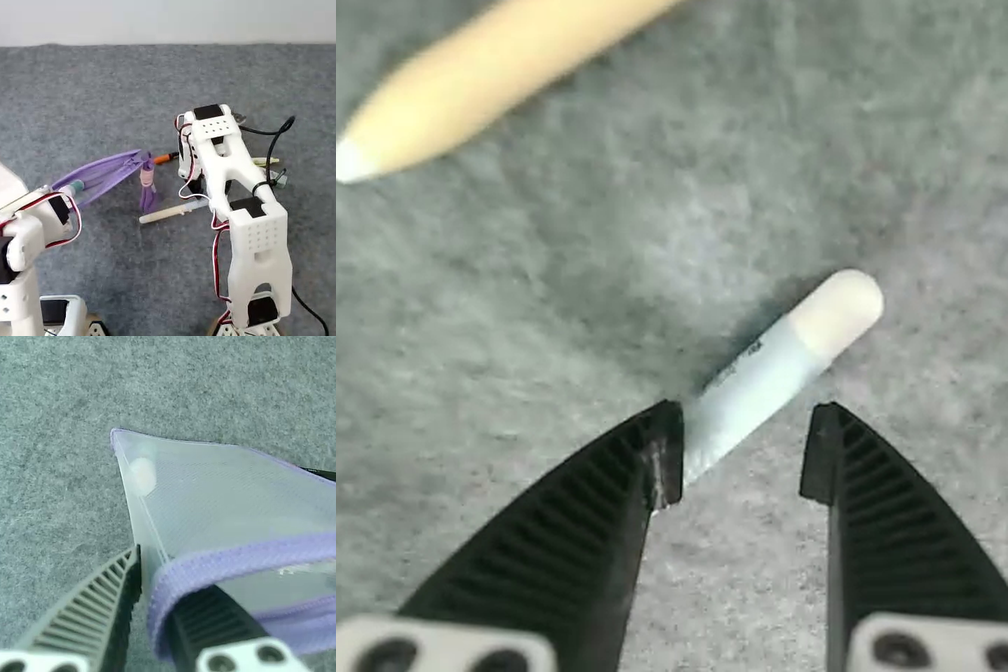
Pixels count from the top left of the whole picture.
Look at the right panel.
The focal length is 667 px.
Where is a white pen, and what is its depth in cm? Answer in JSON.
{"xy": [769, 368], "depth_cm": 11.7}
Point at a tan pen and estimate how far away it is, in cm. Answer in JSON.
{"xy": [517, 42], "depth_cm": 8.1}
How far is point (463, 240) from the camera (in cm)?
10.3
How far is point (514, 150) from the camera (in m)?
0.097
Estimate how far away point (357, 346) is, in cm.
11.1
